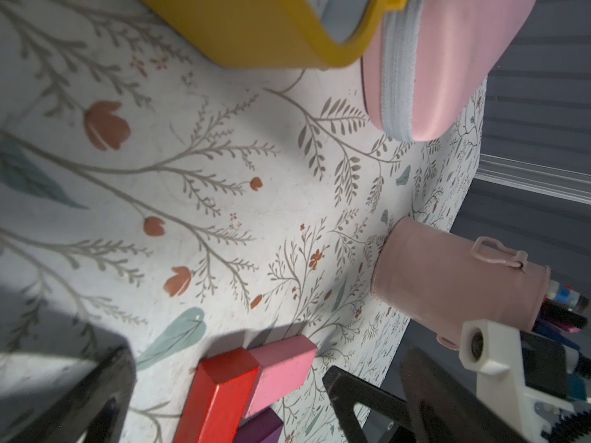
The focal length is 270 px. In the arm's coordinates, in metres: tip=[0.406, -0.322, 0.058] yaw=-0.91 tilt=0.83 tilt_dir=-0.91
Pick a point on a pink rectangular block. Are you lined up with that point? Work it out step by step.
Pink rectangular block: pixel (285, 358)
Spot straight below the gripper: (211, 308)
Gap right in the image ≈ 0.034 m
Gap up in the image ≈ -0.053 m
Image right, in the arm's axes = (cos(yaw), sin(yaw)) = (cos(-0.91), sin(-0.91)) = (0.614, -0.790)
Image up, in the arm's axes = (-sin(yaw), cos(yaw)) = (0.790, 0.614)
Move = gap right · image right + gap up · image up = 0.034 · (0.614, -0.790) + (-0.053) · (0.790, 0.614) = (-0.021, -0.059) m
Goal = tip + move = (0.406, -0.322) + (-0.021, -0.059) = (0.385, -0.381) m
Distance to move = √((-0.021)² + (-0.059)²) = 0.063 m
Lined up (within 0.02 m)? 0.063 ≥ 0.02, so no
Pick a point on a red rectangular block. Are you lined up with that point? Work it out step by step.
Red rectangular block: pixel (226, 373)
Spot straight below the gripper: (211, 308)
Gap right in the image ≈ -0.002 m
Gap up in the image ≈ -0.030 m
Image right, in the arm's axes = (cos(yaw), sin(yaw)) = (cos(-0.91), sin(-0.91)) = (0.614, -0.790)
Image up, in the arm's axes = (-sin(yaw), cos(yaw)) = (0.790, 0.614)
Move = gap right · image right + gap up · image up = -0.002 · (0.614, -0.790) + (-0.030) · (0.790, 0.614) = (-0.025, -0.017) m
Goal = tip + move = (0.406, -0.322) + (-0.025, -0.017) = (0.381, -0.339) m
Distance to move = √((-0.025)² + (-0.017)²) = 0.030 m
Lined up (within 0.02 m)? 0.030 ≥ 0.02, so no
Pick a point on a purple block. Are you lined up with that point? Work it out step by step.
Purple block: pixel (258, 434)
Spot straight below the gripper: (211, 308)
Gap right in the image ≈ 0.017 m
Gap up in the image ≈ -0.107 m
Image right, in the arm's axes = (cos(yaw), sin(yaw)) = (cos(-0.91), sin(-0.91)) = (0.614, -0.790)
Image up, in the arm's axes = (-sin(yaw), cos(yaw)) = (0.790, 0.614)
Move = gap right · image right + gap up · image up = 0.017 · (0.614, -0.790) + (-0.107) · (0.790, 0.614) = (-0.074, -0.079) m
Goal = tip + move = (0.406, -0.322) + (-0.074, -0.079) = (0.332, -0.401) m
Distance to move = √((-0.074)² + (-0.079)²) = 0.108 m
Lined up (within 0.02 m)? 0.108 ≥ 0.02, so no
